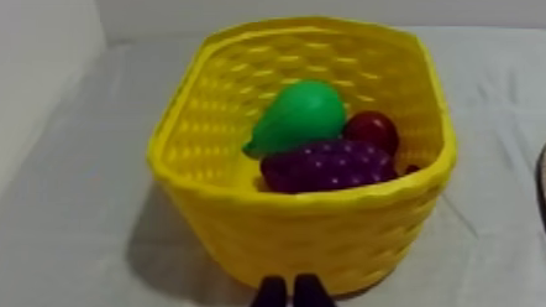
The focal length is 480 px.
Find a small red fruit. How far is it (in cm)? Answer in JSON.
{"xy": [368, 128], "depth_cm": 38.0}
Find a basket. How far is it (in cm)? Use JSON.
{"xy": [336, 234], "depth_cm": 25.5}
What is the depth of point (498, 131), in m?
0.43
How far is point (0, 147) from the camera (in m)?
0.44
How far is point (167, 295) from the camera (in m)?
0.33
